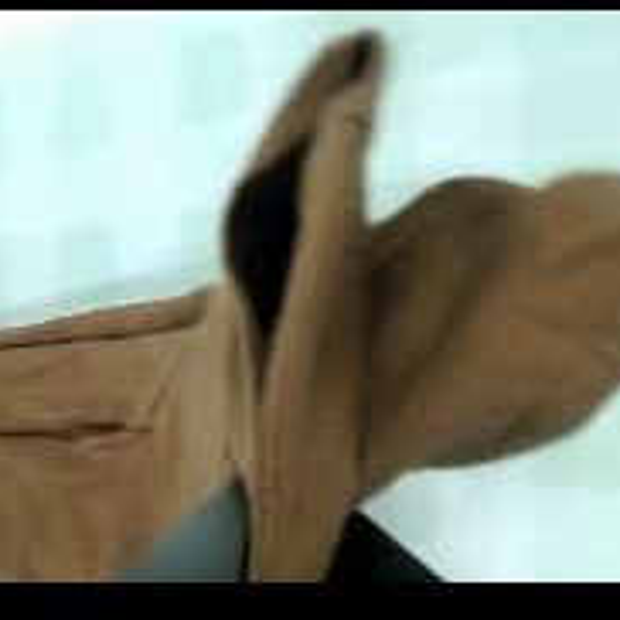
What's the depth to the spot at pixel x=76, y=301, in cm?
Depth: 39.7 centimetres.
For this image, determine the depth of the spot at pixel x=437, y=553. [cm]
It's about 31.2 centimetres away.
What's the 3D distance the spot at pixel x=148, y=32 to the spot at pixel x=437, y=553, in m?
About 0.271 metres apart.
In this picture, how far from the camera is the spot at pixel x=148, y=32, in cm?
It's roughly 37.5 centimetres from the lens.
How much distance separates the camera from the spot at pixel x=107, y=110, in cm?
It's roughly 38.7 centimetres from the lens.
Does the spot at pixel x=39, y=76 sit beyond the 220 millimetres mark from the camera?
yes
